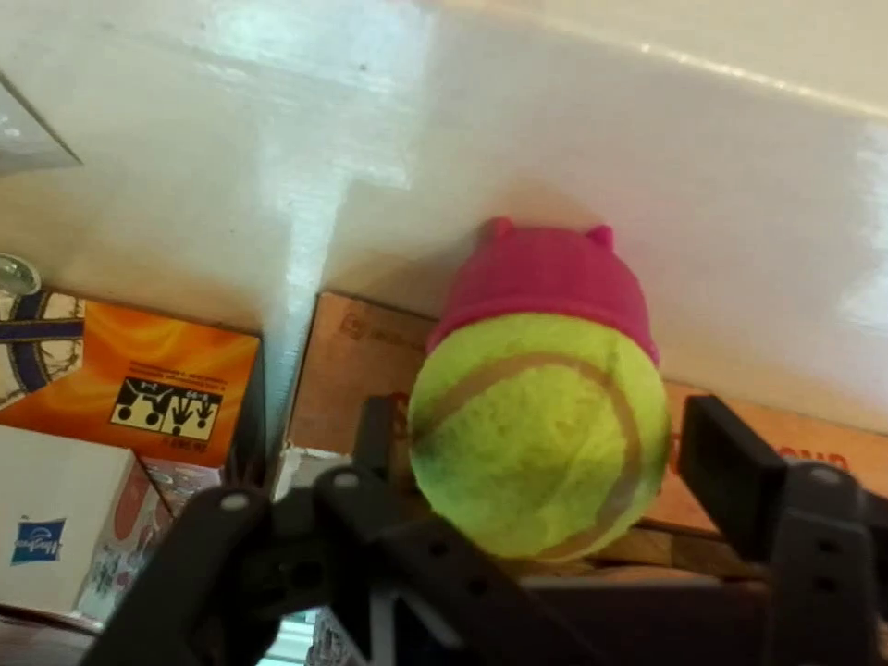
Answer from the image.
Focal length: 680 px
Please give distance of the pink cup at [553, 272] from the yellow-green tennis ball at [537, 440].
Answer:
4.2 cm.
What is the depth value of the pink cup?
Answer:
16.7 cm.
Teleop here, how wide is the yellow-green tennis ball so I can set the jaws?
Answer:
6.1 cm.
